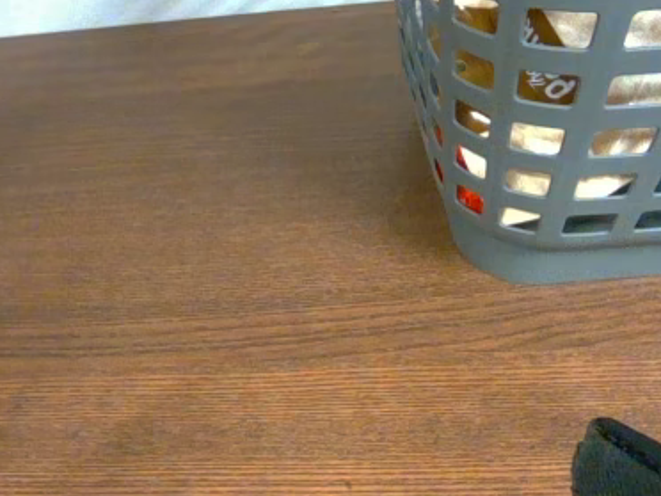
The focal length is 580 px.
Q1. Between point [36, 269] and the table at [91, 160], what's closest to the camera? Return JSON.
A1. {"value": "point [36, 269]"}

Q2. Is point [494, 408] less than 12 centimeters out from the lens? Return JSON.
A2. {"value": false}

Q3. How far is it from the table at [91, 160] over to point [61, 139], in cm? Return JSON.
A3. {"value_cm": 4.5}

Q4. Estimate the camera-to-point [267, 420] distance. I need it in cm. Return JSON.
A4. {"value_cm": 25.2}

